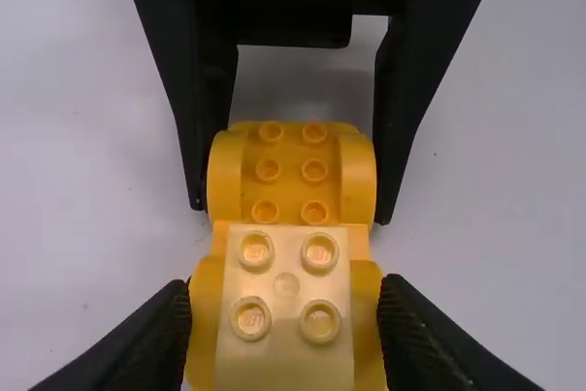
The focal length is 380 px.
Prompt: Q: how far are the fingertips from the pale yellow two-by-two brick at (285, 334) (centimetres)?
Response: The gap is 0.8 centimetres.

